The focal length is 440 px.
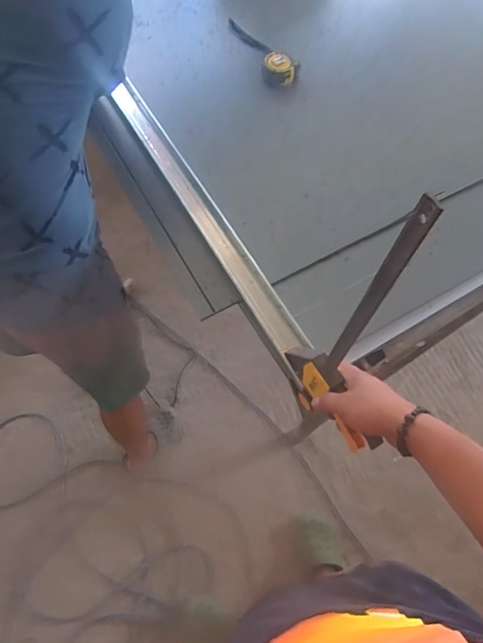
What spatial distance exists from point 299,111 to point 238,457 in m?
1.06

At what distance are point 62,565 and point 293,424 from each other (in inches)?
32.52

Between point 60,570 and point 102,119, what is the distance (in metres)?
1.26

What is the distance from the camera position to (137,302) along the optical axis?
1648mm

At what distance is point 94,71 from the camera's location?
60.9cm

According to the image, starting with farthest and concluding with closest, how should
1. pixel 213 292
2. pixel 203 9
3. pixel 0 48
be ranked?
1. pixel 203 9
2. pixel 213 292
3. pixel 0 48

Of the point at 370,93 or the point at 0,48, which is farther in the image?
the point at 370,93

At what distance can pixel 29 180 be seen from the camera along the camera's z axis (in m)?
0.64

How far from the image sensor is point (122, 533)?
4.552ft

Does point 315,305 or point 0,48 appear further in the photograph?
point 315,305

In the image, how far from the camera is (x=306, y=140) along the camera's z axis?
0.84 meters

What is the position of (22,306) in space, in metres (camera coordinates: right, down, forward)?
(-0.368, -0.025, 0.745)

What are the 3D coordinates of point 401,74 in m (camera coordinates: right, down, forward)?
(0.337, -0.520, 0.930)

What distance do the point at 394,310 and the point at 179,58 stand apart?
702mm

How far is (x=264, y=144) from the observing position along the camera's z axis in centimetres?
84.4

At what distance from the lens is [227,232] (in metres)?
0.75

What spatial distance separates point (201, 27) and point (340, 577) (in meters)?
1.09

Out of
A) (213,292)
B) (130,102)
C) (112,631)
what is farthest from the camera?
(112,631)

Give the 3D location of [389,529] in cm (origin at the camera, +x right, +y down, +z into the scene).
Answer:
(45.3, 64.0, 135.9)

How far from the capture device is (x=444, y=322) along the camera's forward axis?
2.474ft

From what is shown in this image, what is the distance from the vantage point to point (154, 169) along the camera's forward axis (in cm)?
79.1

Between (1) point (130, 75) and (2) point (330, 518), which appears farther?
(2) point (330, 518)

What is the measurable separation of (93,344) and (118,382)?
0.19 meters
